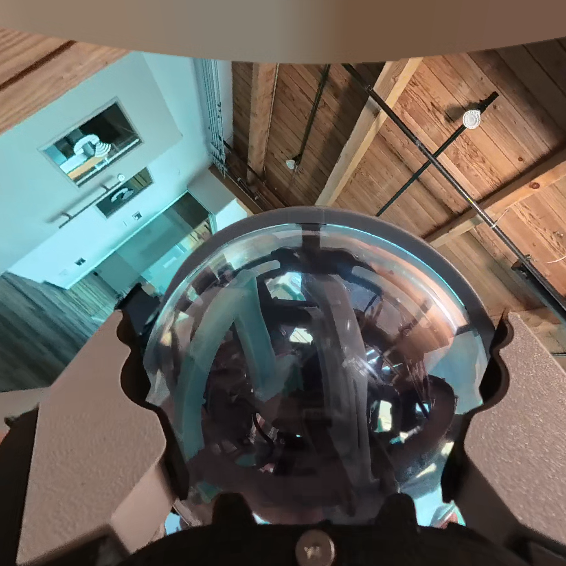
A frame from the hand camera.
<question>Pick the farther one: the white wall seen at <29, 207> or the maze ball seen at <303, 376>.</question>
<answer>white wall</answer>
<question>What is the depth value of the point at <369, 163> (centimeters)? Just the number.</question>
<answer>365.2</answer>
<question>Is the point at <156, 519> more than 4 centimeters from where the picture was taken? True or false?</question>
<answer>True</answer>
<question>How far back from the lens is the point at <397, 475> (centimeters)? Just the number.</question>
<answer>10.3</answer>
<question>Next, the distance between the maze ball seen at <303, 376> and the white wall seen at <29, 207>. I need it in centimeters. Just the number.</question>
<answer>404.4</answer>
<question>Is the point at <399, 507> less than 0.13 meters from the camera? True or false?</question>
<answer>True</answer>
